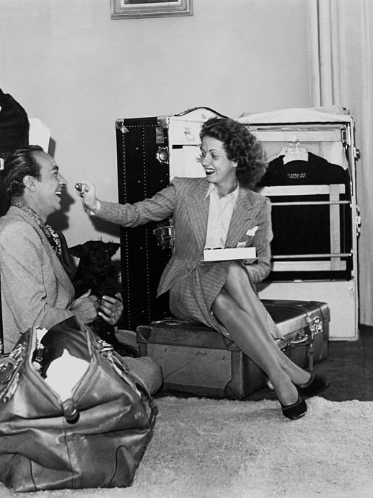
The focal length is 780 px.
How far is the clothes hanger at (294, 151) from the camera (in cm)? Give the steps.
Endpoints: (294, 135), (294, 161)
Real size: about 15.2 cm
Apparent size = 161 - 135 = 26 px
Depth = focal length * real size / apparent size = 780 * 15.2 / 26 = 456.0 cm
